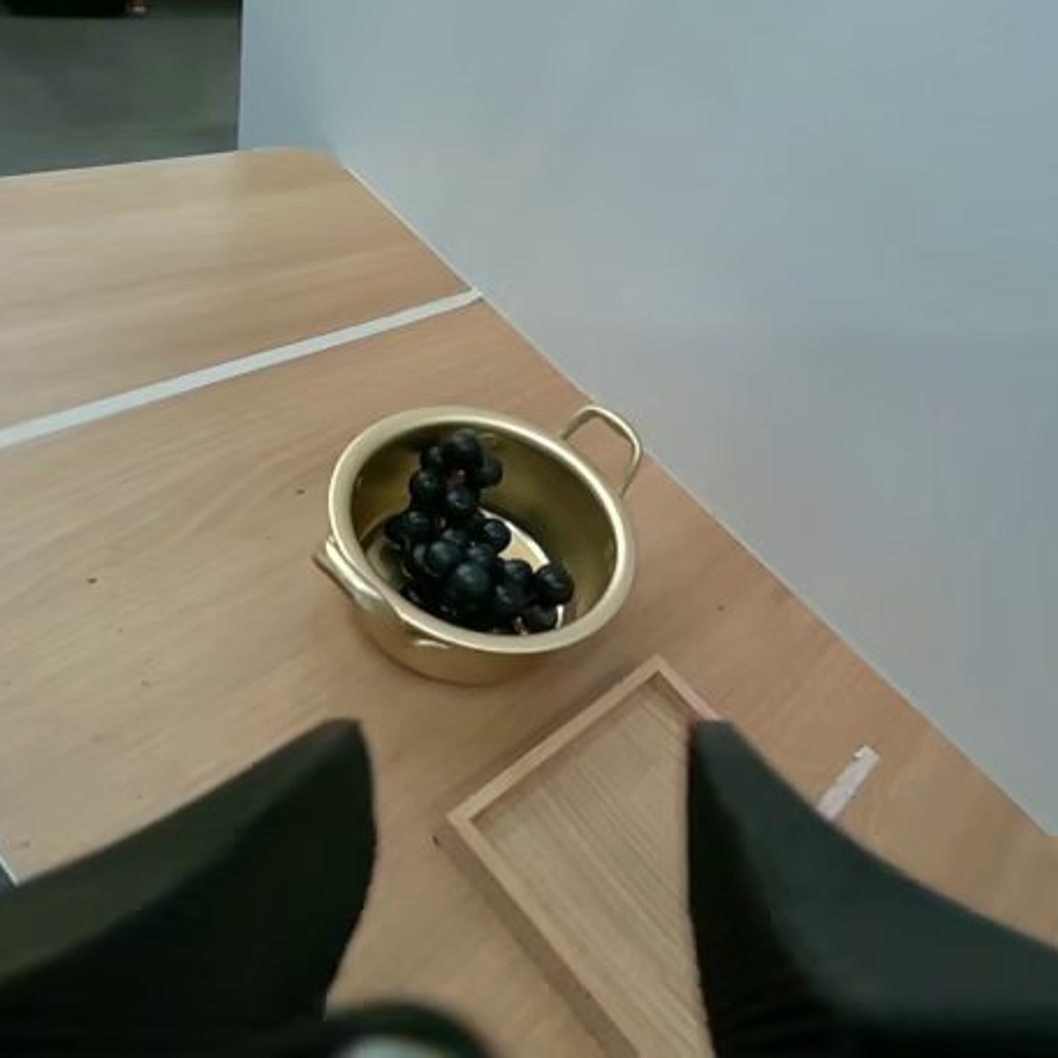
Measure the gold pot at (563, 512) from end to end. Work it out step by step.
Real span ≈ 16.5 cm
Edge pixels: (325, 544), (635, 544)
Apparent span = 635 − 325 = 310 px
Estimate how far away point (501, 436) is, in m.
0.532
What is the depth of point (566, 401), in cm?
67.4
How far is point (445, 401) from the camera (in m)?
0.626
